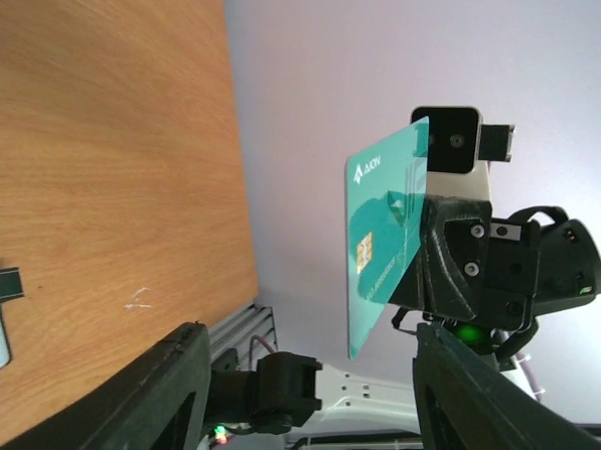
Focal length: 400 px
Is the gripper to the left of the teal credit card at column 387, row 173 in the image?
Yep
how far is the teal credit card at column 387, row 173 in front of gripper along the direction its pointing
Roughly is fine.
4 cm
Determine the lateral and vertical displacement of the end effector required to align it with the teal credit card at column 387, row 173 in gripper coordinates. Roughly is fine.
2 cm right and 3 cm up
